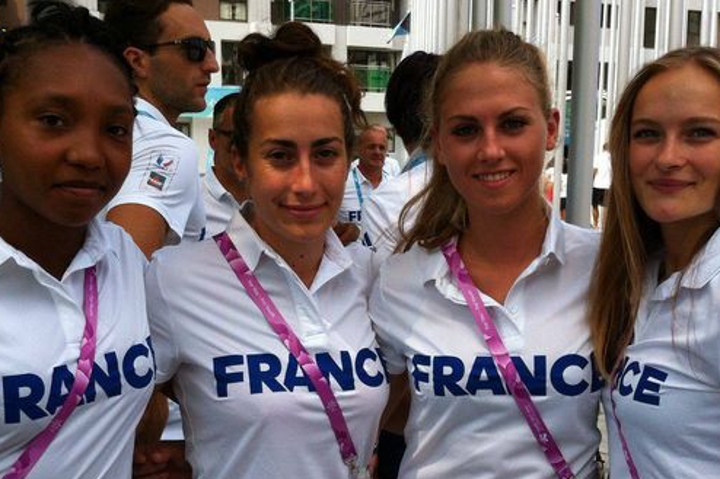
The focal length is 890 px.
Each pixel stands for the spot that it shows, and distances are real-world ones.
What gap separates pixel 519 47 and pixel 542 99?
0.50 feet

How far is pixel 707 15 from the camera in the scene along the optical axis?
22.8ft

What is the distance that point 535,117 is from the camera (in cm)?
208

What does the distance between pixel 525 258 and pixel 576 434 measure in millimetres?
429

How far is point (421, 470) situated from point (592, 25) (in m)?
2.09

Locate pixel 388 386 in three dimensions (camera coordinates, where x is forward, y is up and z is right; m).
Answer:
(2.13, -0.35, 0.07)

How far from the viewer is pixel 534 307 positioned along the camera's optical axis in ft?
6.73

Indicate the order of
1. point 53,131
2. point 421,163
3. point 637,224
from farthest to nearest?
point 421,163 > point 637,224 > point 53,131

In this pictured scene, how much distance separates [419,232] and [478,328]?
38 cm

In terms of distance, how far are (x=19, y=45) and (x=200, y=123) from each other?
963 inches

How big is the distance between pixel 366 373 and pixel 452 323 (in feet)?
0.76

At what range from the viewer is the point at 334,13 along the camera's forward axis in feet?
106

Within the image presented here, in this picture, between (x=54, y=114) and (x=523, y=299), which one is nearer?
(x=54, y=114)

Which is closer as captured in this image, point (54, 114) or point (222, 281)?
point (54, 114)

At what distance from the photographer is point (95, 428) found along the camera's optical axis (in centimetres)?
175

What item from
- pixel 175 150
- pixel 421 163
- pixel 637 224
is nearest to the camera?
pixel 637 224

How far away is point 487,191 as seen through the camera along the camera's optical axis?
6.72 feet

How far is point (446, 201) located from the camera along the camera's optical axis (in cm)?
231

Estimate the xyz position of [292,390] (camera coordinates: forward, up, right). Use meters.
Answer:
(1.95, -0.33, -0.15)

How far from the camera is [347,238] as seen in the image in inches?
104

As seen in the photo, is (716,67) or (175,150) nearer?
(716,67)

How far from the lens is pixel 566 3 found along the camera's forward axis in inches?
382

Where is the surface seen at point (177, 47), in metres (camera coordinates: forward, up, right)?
(3.42, 0.74, -0.70)
